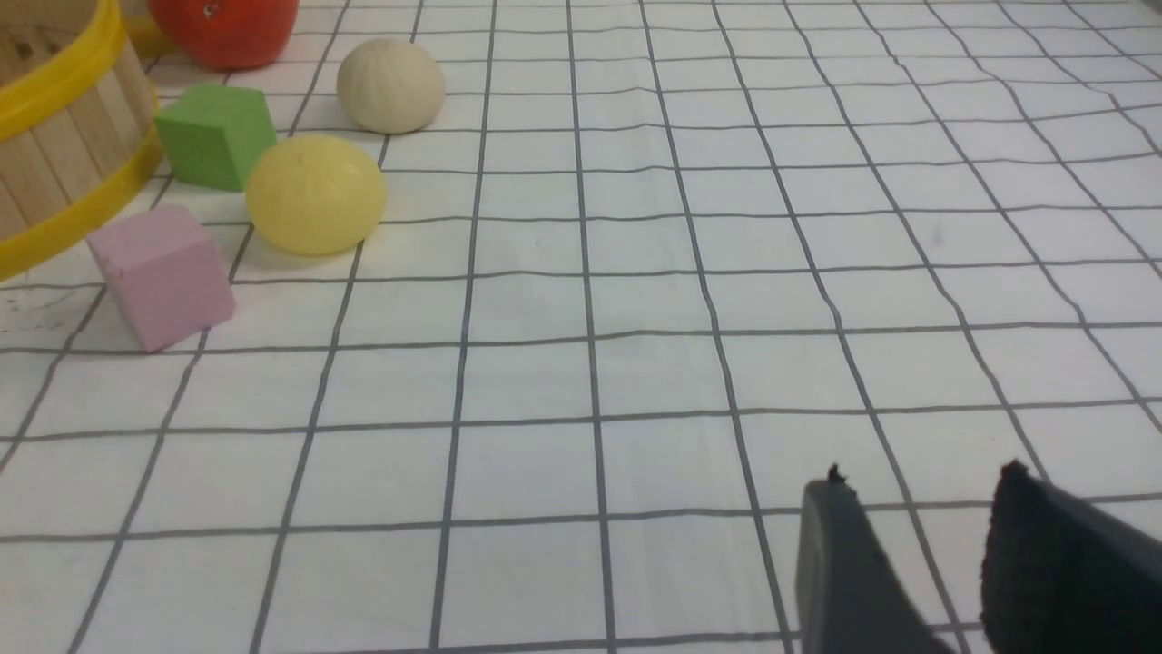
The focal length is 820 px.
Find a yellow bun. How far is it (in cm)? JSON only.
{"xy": [316, 187], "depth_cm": 32.5}
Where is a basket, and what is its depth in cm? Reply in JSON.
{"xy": [78, 101], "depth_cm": 33.9}
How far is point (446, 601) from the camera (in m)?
0.232
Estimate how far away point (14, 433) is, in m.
0.274
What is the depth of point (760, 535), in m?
0.249
